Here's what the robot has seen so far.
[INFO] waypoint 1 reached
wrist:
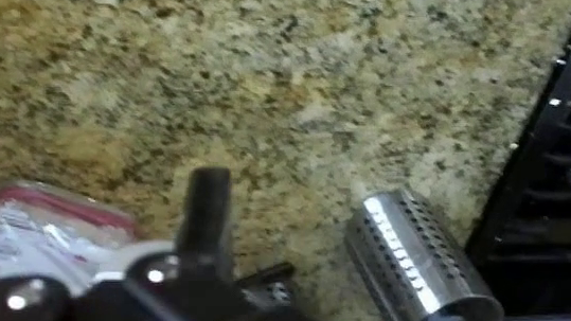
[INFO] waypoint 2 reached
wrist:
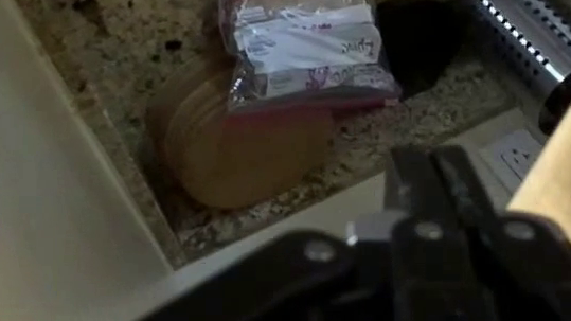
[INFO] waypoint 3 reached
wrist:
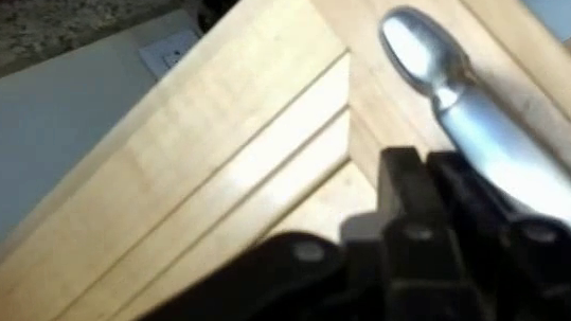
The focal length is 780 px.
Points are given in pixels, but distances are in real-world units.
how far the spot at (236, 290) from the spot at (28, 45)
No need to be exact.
769 millimeters
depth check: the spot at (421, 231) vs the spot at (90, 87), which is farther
the spot at (90, 87)
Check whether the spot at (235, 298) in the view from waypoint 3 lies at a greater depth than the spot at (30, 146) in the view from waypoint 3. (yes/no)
no
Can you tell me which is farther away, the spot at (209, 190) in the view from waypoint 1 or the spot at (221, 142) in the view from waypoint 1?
the spot at (221, 142) in the view from waypoint 1
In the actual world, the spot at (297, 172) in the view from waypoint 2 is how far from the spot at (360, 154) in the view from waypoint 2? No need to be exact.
101 millimeters
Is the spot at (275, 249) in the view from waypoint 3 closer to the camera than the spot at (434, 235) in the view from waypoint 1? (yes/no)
yes
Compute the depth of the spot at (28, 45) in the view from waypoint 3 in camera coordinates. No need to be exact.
819 millimeters
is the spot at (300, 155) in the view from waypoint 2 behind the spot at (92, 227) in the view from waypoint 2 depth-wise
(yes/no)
yes
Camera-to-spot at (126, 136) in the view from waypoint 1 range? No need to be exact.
760 millimeters
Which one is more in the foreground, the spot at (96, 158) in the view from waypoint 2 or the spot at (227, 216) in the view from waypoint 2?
the spot at (96, 158) in the view from waypoint 2
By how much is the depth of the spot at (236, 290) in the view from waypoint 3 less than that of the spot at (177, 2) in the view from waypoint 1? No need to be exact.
583 millimeters
